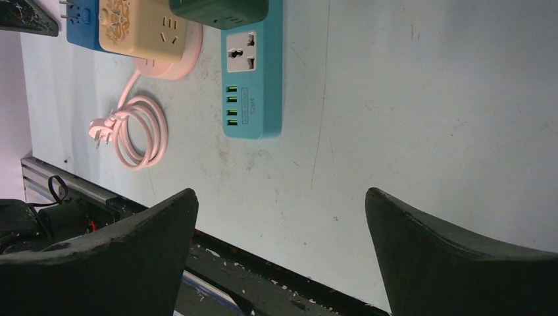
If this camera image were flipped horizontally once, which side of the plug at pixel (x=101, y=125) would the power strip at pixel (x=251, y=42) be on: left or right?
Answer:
Left.
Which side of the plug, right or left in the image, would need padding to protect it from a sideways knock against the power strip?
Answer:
Right.
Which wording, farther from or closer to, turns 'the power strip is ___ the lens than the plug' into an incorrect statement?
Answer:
Farther from.
